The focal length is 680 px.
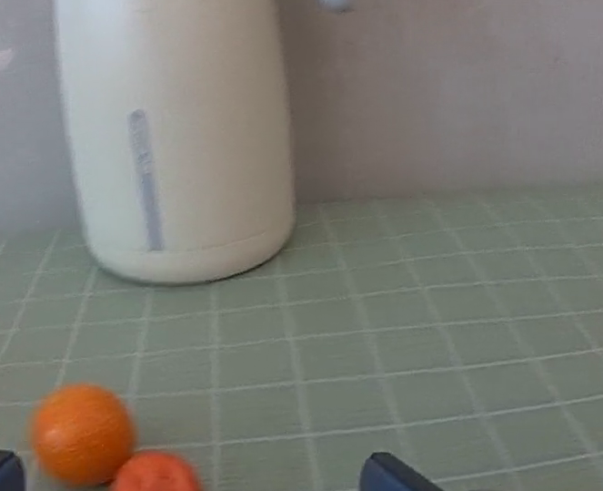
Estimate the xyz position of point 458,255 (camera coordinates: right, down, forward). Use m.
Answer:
(0.093, 0.005, 0.393)

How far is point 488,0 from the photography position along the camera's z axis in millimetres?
455

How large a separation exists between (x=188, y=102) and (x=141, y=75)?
0.028 meters

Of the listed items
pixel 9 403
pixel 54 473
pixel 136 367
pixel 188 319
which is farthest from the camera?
pixel 188 319

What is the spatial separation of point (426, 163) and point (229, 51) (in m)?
0.208

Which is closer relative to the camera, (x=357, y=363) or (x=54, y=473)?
(x=54, y=473)

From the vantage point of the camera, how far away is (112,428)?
228 mm

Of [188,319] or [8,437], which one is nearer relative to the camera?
[8,437]

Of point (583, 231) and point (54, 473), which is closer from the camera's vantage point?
point (54, 473)

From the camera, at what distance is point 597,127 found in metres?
0.499

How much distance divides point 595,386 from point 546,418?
35 mm

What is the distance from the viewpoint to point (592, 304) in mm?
342

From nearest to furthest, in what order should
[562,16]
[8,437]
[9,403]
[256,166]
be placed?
[8,437] → [9,403] → [256,166] → [562,16]

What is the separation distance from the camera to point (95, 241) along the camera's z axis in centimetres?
38.5

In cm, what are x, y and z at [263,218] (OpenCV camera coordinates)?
(-2.1, -1.5, 38.1)

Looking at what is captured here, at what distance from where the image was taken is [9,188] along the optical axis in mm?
473

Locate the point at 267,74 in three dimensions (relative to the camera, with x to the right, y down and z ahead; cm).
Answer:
(-1.7, -9.3, 36.1)

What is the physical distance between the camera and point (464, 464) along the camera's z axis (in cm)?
24.3

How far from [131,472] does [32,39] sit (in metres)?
0.340

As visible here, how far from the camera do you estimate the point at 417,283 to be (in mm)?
367

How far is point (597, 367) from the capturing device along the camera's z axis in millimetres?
294

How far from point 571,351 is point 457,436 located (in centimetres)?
8.7

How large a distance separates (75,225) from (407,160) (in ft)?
0.803
